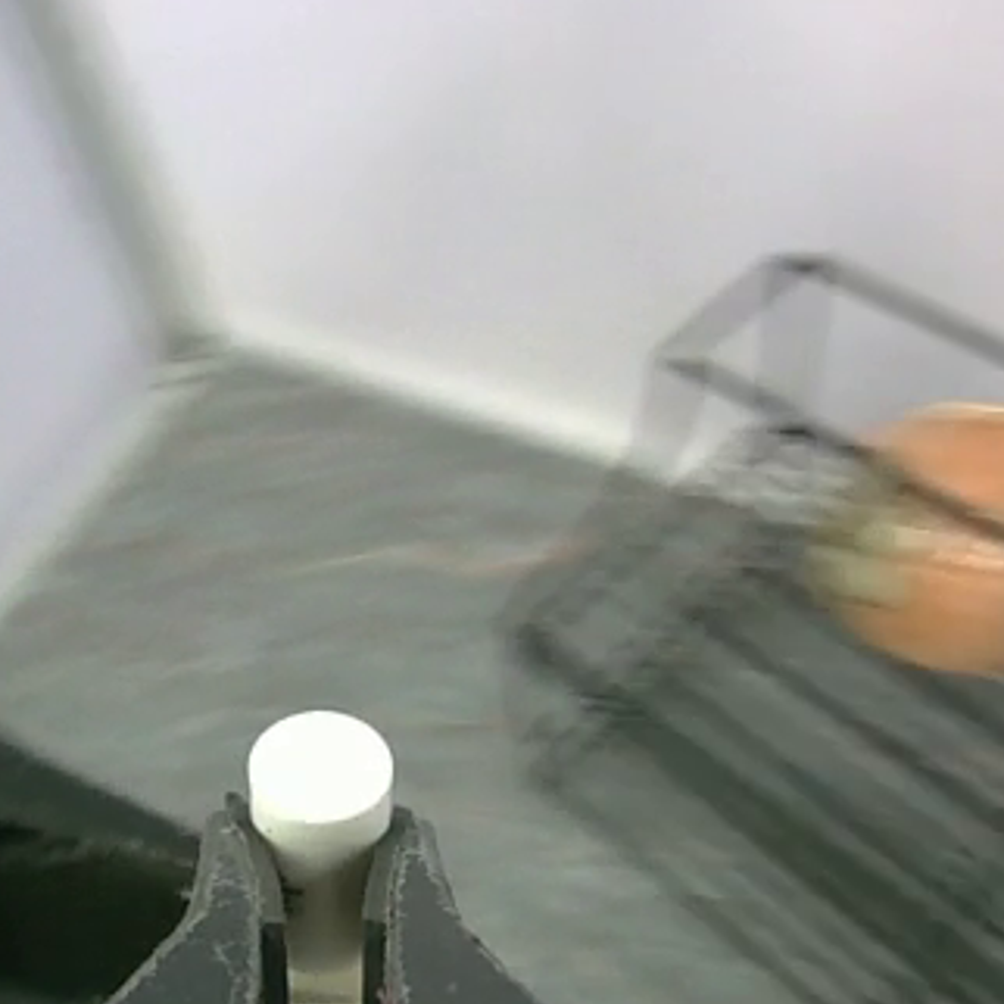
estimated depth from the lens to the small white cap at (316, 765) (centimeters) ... 13
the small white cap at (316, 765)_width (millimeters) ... 15
